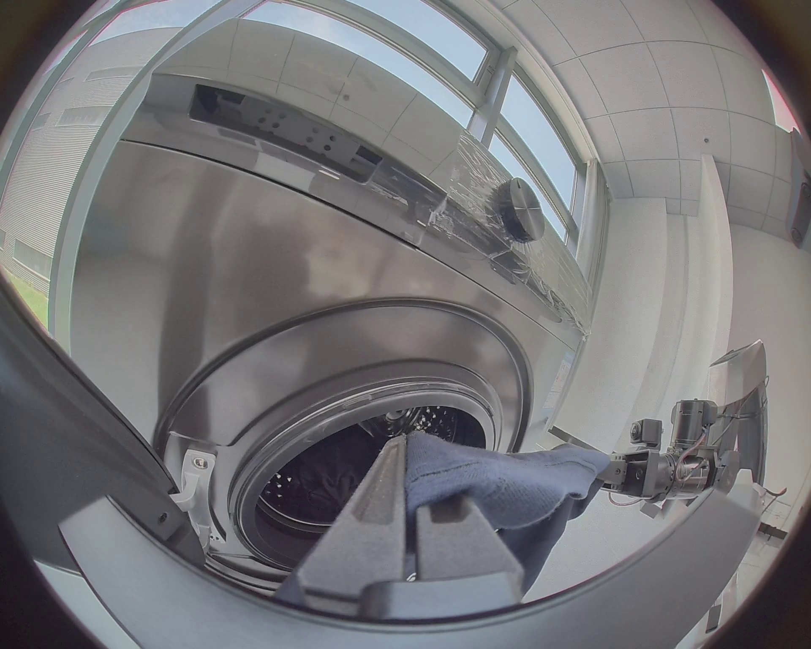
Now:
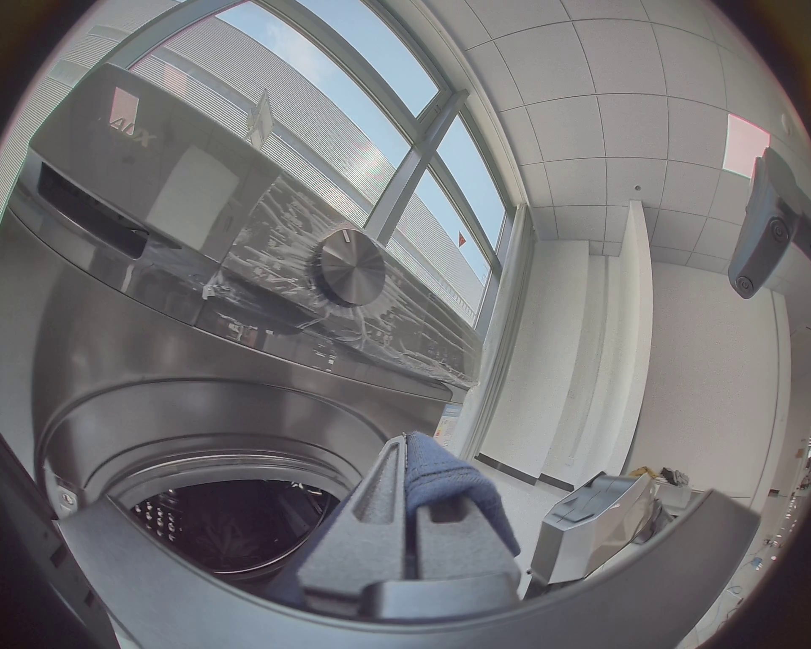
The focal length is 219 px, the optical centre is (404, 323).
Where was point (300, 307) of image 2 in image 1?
[496, 239]
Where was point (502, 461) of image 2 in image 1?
[575, 435]
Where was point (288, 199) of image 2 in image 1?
[472, 150]
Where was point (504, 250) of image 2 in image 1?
[579, 210]
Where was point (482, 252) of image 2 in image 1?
[556, 213]
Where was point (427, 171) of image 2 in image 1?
[495, 134]
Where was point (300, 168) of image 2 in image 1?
hidden
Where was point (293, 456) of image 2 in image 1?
[465, 383]
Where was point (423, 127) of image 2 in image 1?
[481, 90]
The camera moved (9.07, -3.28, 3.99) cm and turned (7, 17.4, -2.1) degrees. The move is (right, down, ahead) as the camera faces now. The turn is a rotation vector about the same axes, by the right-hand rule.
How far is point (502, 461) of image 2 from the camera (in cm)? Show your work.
Match in image 1: (575, 435)
Lens distortion: too large to triangulate
Depth by eye ≈ 196.2 cm
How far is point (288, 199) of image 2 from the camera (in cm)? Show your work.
Match in image 1: (472, 150)
Lens distortion: too large to triangulate
Depth by eye ≈ 12.8 cm
